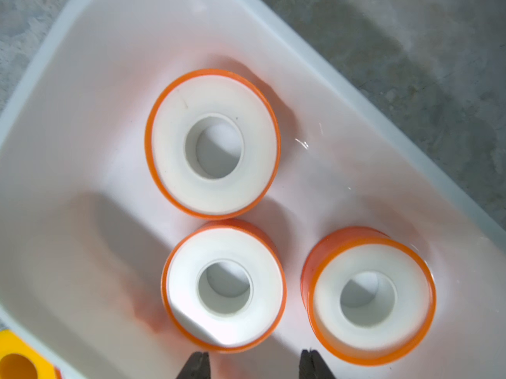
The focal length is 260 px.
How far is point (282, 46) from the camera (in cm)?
9.3
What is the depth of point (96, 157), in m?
0.155
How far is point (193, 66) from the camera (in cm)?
14.9
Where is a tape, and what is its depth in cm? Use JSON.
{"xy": [366, 281], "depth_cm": 16.2}
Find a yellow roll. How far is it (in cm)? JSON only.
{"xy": [15, 376], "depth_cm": 17.5}
